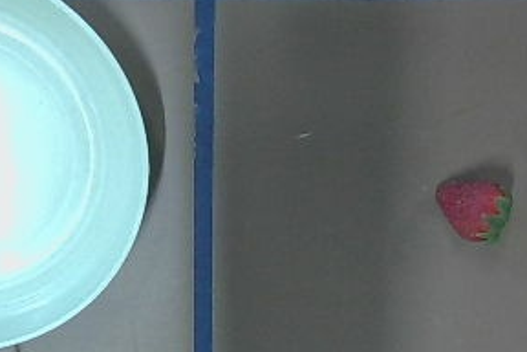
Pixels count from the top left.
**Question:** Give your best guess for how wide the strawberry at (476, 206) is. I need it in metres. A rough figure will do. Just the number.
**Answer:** 0.03

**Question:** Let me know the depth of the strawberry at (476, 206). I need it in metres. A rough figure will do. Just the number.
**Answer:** 0.42

